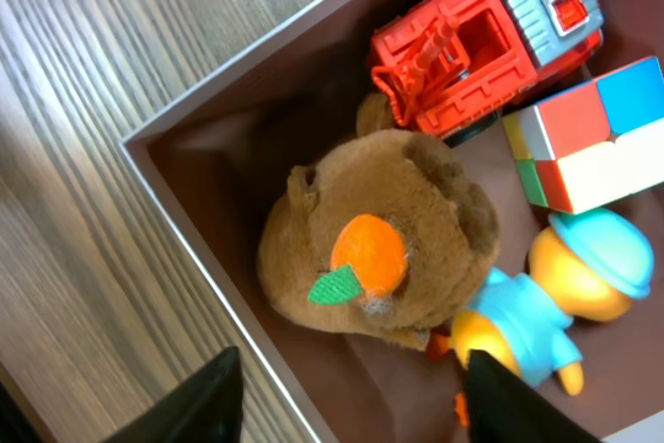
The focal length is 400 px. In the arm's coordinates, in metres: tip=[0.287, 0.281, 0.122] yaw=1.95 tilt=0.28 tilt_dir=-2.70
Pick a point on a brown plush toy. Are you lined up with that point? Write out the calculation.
Brown plush toy: pixel (415, 263)
Spot straight below the gripper: (363, 248)
Error right in the image: about 0.017 m
Error up in the image: about 0.018 m, ignoring height (the point only appears below the landing spot because of the viewpoint)
Image right, in the arm's axes = (cos(yaw), sin(yaw)) = (cos(1.95), sin(1.95)) = (-0.370, 0.929)
Image up, in the arm's axes = (-sin(yaw), cos(yaw)) = (-0.929, -0.370)
Move = error right * image right + error up * image up = 0.017 * (-0.370, 0.929) + 0.018 * (-0.929, -0.370) = (-0.023, 0.009) m
Target = tip + move = (0.287, 0.281) + (-0.023, 0.009) = (0.264, 0.290) m
Length of the move = sqrt((-0.023)^2 + 0.009^2) = 0.025 m
Lined up (within 0.02 m)? 0.025 >= 0.02, so no
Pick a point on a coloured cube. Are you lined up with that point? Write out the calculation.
Coloured cube: pixel (595, 139)
Spot straight below the gripper: (363, 248)
Error right in the image: about 0.095 m
Error up in the image: about 0.058 m
Image right, in the arm's axes = (cos(yaw), sin(yaw)) = (cos(1.95), sin(1.95)) = (-0.370, 0.929)
Image up, in the arm's axes = (-sin(yaw), cos(yaw)) = (-0.929, -0.370)
Move = error right * image right + error up * image up = 0.095 * (-0.370, 0.929) + 0.058 * (-0.929, -0.370) = (-0.089, 0.067) m
Target = tip + move = (0.287, 0.281) + (-0.089, 0.067) = (0.198, 0.348) m
Length of the move = sqrt((-0.089)^2 + 0.067^2) = 0.111 m
Lined up (within 0.02 m)? 0.111 >= 0.02, so no
